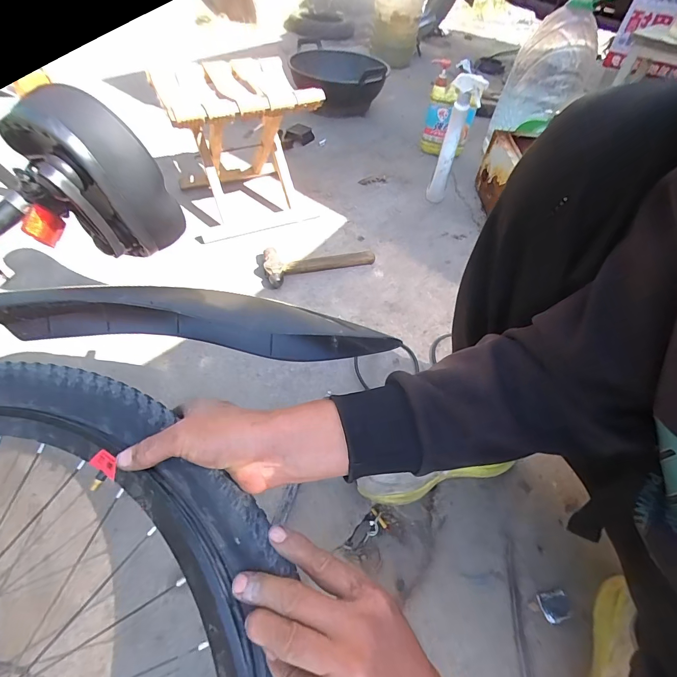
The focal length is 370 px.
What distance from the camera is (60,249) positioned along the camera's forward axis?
0.78 metres

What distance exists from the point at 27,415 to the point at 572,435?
0.45 m

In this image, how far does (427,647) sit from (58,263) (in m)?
0.92

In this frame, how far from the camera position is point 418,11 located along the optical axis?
193.0 cm

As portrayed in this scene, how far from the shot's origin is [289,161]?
1.06 meters

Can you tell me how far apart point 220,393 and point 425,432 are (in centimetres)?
45.1

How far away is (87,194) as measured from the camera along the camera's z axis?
1.344 feet

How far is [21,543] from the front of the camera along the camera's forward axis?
48.3cm

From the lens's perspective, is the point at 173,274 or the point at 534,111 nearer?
the point at 173,274

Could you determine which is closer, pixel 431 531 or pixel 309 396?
pixel 431 531

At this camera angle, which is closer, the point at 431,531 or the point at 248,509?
the point at 248,509

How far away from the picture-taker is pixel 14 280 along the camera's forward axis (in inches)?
29.33

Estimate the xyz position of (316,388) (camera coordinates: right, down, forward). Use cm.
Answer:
(-3.9, 8.7, 64.0)

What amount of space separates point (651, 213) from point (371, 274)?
0.64 m

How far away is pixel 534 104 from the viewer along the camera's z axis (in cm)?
106.8

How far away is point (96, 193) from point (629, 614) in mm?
777

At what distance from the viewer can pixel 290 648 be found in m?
0.22

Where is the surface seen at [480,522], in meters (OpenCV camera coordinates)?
(0.212, 0.275, 0.549)

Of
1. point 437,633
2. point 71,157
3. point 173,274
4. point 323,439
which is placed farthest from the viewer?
point 173,274

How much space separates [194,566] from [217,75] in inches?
35.56

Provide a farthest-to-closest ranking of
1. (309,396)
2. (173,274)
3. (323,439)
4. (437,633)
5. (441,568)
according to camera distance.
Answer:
(173,274) > (309,396) > (441,568) > (437,633) > (323,439)

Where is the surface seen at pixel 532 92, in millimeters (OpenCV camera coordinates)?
(556, -703, 1051)

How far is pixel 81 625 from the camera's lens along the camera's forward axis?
436 mm
